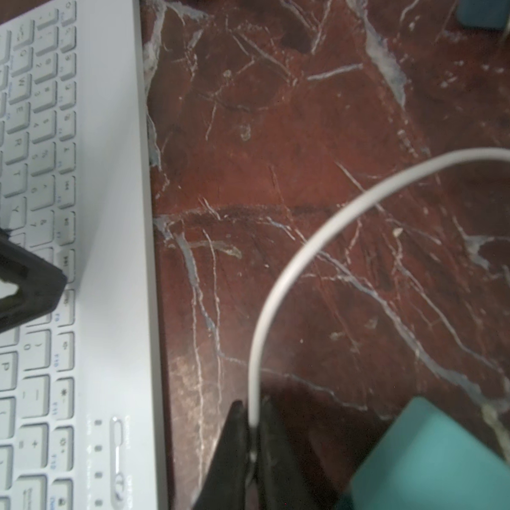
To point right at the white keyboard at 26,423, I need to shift 0.091 m to the left and 0.022 m down.
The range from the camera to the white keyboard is 0.116 m.
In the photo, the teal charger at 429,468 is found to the right of the gripper.
